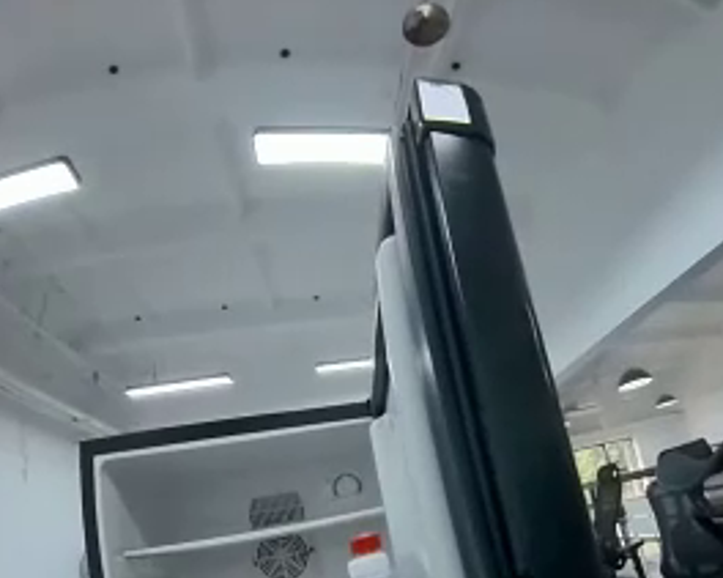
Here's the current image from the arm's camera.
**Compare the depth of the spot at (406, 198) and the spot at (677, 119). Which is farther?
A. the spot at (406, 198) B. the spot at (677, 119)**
B

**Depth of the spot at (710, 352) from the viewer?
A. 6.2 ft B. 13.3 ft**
B

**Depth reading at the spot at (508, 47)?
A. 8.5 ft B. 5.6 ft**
A

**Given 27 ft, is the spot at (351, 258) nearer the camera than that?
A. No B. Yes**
B

